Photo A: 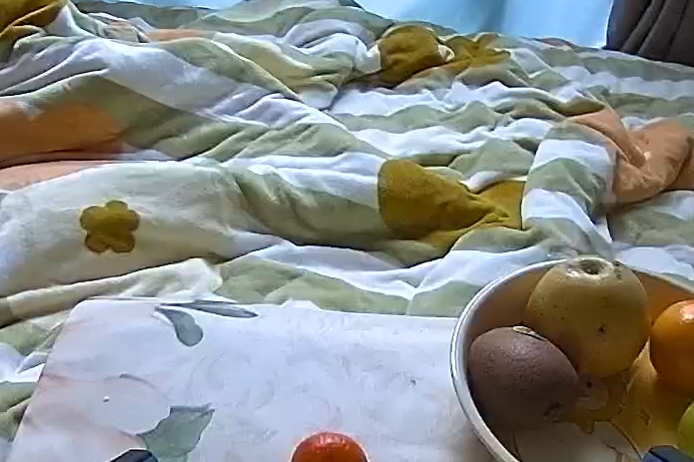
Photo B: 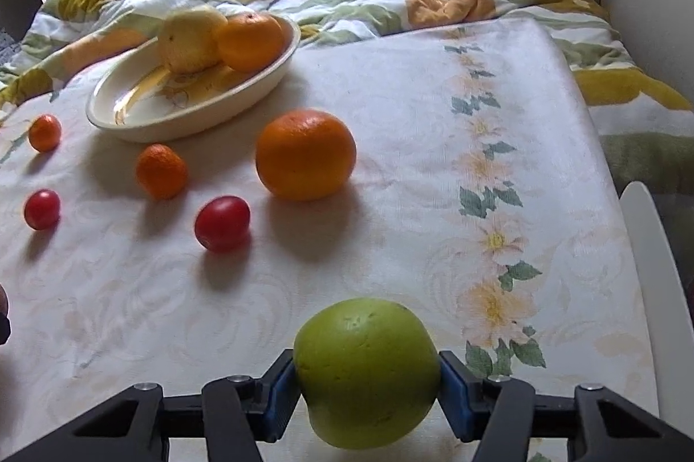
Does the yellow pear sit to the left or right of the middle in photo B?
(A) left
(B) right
A
